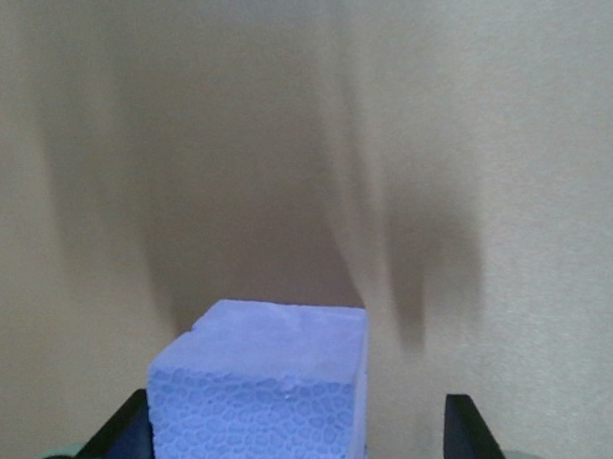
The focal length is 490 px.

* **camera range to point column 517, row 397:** 0.173 metres.
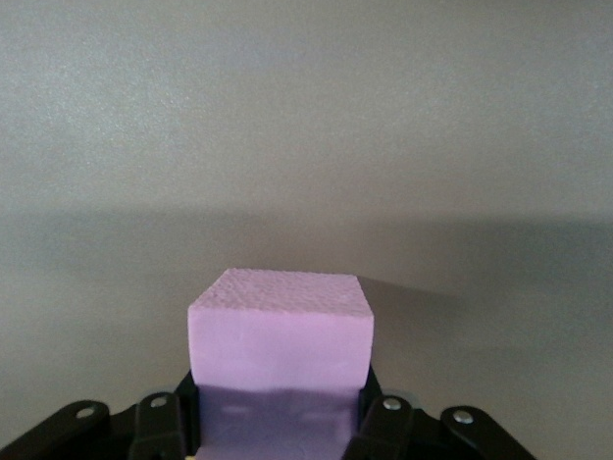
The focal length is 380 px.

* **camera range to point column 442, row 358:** 0.179 metres.
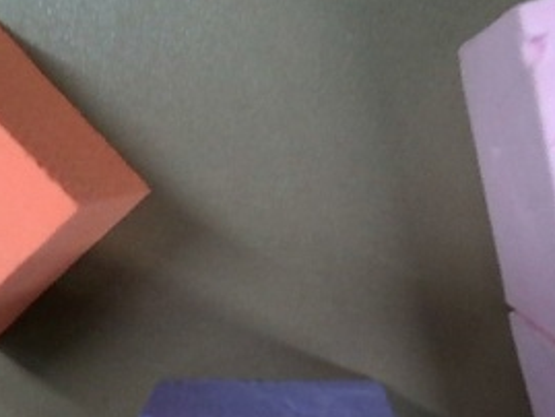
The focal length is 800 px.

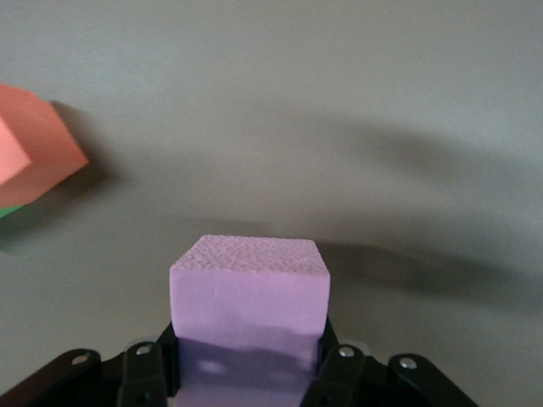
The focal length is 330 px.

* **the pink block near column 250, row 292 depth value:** 0.116 metres.
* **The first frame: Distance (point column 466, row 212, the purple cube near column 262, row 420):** 0.096 metres.
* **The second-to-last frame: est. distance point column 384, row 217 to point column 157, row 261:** 0.059 metres.
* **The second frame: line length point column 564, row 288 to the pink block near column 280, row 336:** 0.138 metres.
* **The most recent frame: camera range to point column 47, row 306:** 0.273 metres.
